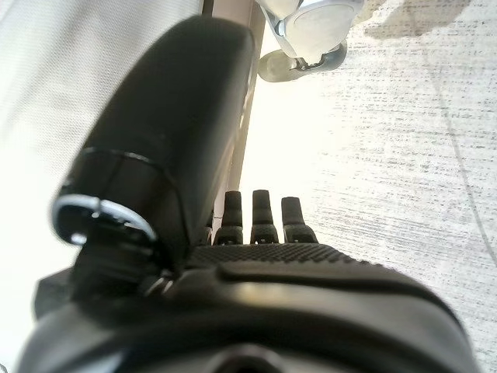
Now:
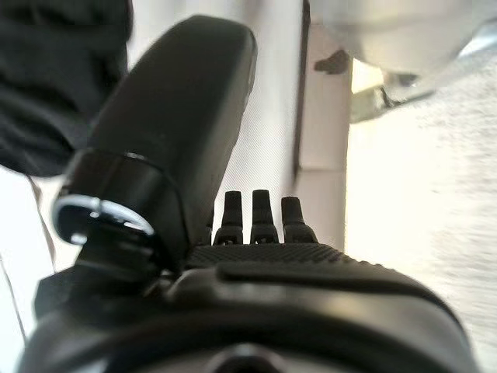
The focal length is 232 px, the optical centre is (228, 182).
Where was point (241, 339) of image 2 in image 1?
on the gripper
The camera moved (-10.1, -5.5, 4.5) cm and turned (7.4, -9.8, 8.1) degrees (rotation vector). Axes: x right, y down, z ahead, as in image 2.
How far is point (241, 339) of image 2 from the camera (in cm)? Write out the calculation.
Match in image 1: it moves with the camera, so can't triangulate
Depth ≈ 4.6 cm
